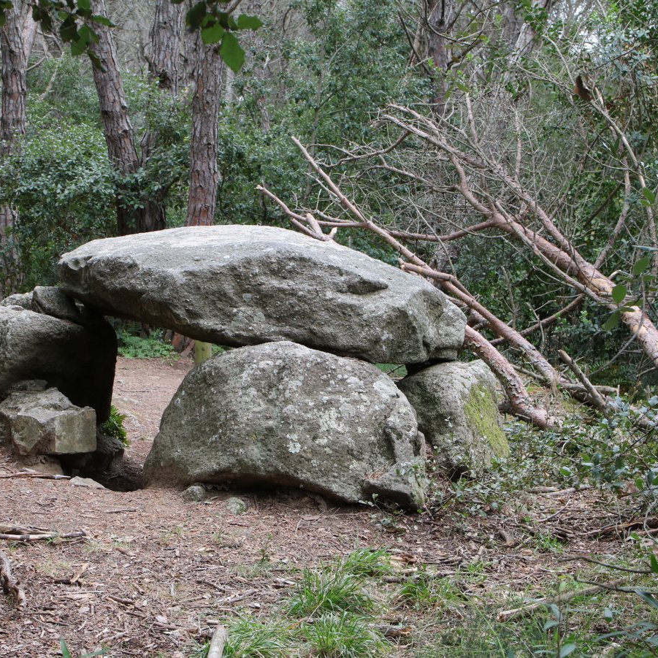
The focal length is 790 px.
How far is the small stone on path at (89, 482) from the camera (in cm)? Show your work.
Edges: (69, 482), (104, 486)
Real size: about 23.6 cm
Size in the image = sqrt((104 - 69)^2 + (486 - 482)^2) = 35 px
Distance = focal length * real size / size in the image = 790 * 23.6 / 35 = 532.7 cm
